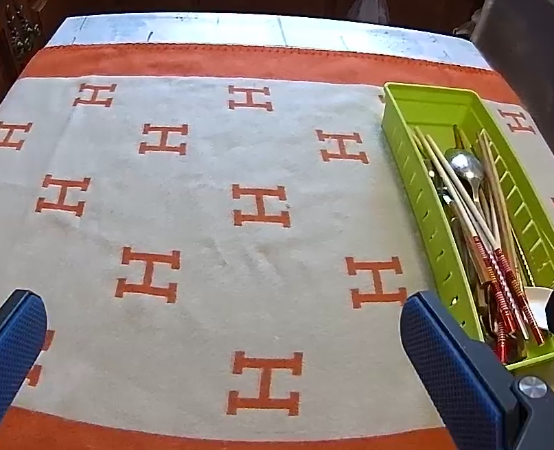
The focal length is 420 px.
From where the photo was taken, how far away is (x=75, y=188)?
1.121 feet

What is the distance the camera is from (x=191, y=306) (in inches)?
11.54

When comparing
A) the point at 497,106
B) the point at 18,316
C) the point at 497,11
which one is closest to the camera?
the point at 18,316

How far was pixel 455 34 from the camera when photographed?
3.554 feet

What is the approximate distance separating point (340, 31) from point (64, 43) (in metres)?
0.400

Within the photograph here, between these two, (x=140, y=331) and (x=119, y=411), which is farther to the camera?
(x=140, y=331)

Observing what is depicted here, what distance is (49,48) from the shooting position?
0.474 metres

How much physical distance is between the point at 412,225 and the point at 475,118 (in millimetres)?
165

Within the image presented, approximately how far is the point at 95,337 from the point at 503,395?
26.3 cm

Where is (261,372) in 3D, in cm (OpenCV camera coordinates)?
(-0.8, 9.9, 27.0)

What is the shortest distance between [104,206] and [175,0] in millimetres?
841

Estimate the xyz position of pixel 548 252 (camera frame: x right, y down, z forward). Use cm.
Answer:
(23.8, 3.1, 31.3)

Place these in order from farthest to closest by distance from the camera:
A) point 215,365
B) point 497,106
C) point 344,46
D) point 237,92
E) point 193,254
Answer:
point 344,46 > point 497,106 > point 237,92 > point 193,254 > point 215,365

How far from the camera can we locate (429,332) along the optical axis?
0.101 m

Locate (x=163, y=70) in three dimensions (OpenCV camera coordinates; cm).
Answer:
(-13.1, -18.1, 46.0)

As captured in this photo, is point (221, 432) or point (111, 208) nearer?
point (221, 432)

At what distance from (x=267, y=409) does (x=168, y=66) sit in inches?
15.41

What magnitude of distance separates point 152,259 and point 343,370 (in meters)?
0.162

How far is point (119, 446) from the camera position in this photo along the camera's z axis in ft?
0.739

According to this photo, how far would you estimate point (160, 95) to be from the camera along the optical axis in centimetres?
43.0

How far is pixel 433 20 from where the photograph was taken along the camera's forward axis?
1.047 meters

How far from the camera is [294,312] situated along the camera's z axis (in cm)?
29.9

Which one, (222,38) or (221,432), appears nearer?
(221,432)
